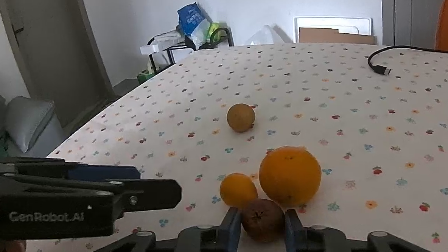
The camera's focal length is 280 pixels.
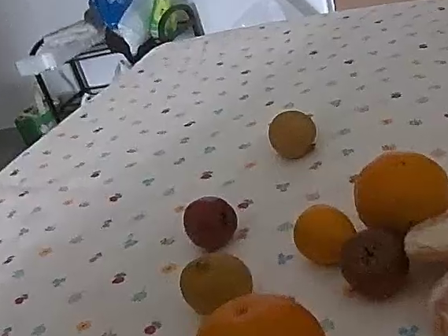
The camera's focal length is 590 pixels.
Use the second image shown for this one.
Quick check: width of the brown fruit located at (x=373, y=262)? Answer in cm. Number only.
2.4

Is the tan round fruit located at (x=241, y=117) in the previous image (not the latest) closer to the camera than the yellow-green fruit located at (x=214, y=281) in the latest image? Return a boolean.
false

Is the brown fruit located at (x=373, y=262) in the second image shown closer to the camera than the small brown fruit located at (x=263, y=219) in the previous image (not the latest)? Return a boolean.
false

